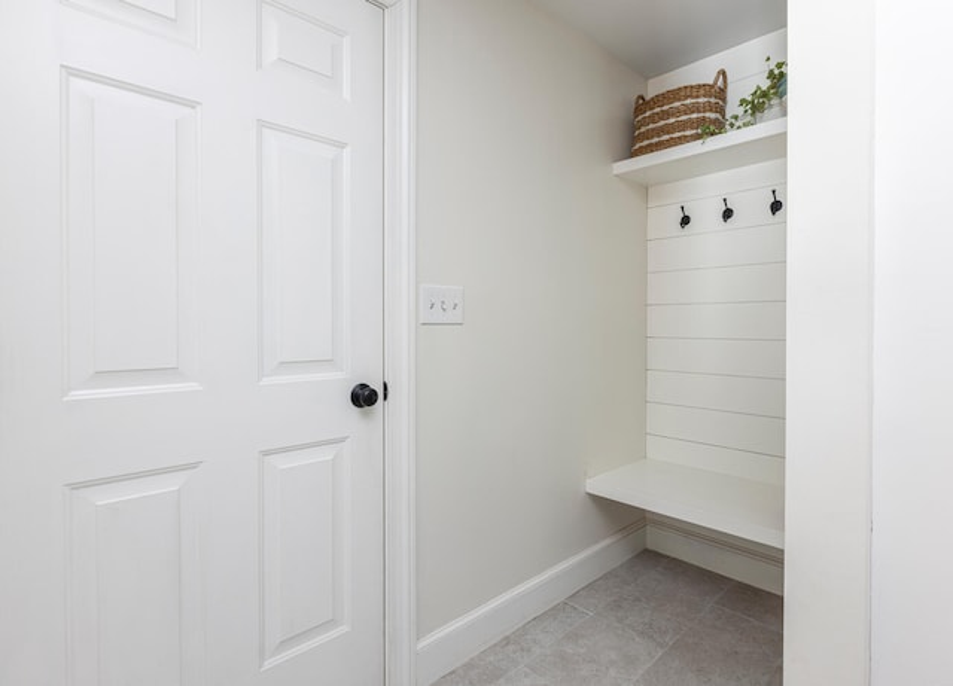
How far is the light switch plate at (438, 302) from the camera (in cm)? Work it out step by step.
Opposite edges: (418, 304), (464, 304)
Actual size ≈ 14.2 cm
Size in the image = 464 - 418 = 46 px
Focal length ≈ 500 px
Depth = focal length * actual size / size in the image = 500 * 14.2 / 46 = 154.3 cm
